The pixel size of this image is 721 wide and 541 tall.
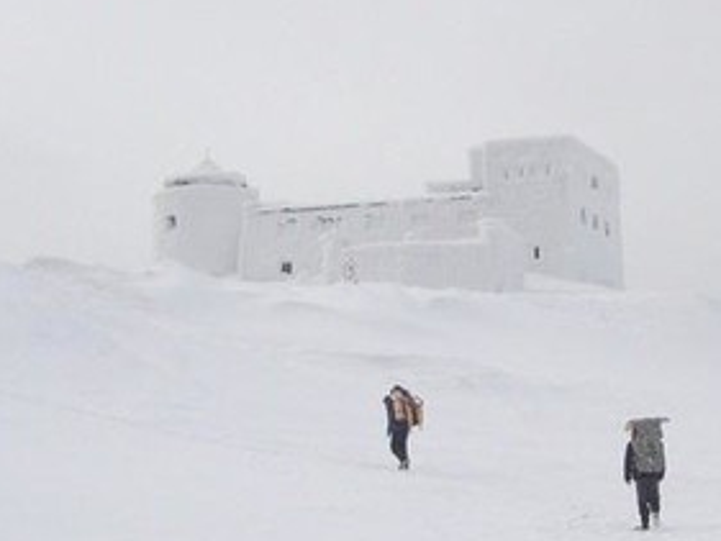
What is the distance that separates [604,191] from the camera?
61.0m

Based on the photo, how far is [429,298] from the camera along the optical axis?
3705 cm

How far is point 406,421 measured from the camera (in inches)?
694

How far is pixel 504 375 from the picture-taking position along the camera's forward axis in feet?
91.5
